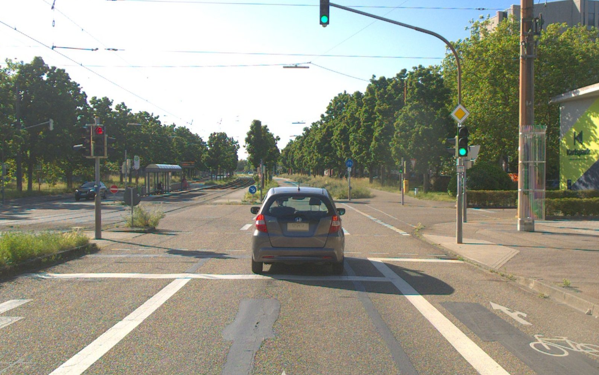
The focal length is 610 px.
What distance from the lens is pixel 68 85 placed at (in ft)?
224

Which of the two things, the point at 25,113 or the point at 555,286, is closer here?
the point at 555,286

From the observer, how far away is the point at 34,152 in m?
63.8

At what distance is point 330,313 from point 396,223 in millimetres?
18304

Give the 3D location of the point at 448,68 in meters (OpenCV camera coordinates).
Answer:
(14.36, -10.94, 58.14)

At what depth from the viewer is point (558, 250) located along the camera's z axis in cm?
1454

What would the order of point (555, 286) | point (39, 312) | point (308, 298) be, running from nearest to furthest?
point (39, 312), point (308, 298), point (555, 286)

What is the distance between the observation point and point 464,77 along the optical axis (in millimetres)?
57892

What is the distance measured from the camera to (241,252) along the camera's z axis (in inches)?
566

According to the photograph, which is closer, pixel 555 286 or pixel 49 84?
pixel 555 286

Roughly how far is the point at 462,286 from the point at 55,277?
6868 millimetres

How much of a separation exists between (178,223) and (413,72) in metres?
34.4

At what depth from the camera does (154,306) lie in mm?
7888

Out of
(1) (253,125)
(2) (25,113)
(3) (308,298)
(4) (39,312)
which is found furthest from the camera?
(2) (25,113)

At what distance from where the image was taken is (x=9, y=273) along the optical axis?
33.9 feet

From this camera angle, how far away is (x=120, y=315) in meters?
7.41

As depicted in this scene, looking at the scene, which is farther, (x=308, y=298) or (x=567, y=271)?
(x=567, y=271)

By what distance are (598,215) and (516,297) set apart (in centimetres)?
2398

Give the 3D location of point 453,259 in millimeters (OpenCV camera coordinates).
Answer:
(3449, 1546, 13603)

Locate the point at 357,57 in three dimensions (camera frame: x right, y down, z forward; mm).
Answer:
(1939, -4136, 20199)

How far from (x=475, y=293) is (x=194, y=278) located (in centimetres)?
460

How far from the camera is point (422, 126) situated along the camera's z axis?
49772 millimetres

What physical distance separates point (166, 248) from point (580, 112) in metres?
42.8
